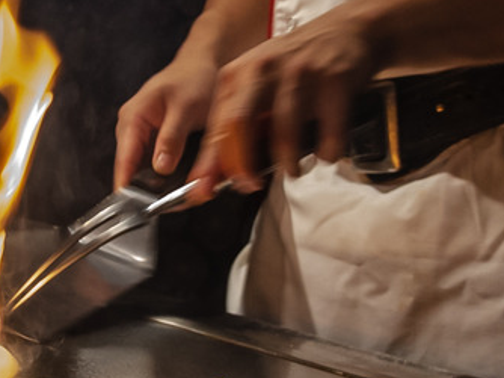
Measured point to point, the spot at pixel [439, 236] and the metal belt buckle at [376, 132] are 111 mm apart.
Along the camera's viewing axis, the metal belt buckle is 873 mm out.
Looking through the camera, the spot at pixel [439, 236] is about 951 mm away.
